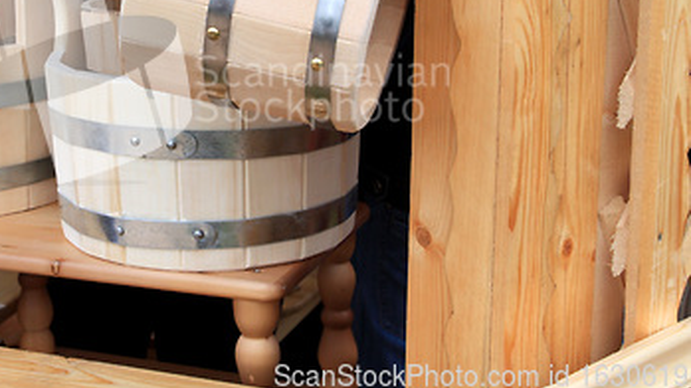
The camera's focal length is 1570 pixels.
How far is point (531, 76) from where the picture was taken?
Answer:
139 centimeters
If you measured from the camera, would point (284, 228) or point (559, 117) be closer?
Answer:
Point (559, 117)
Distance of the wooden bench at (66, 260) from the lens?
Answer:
167 centimeters
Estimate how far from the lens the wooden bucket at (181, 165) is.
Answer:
161 centimeters
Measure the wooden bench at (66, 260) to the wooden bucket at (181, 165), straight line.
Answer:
17 centimeters
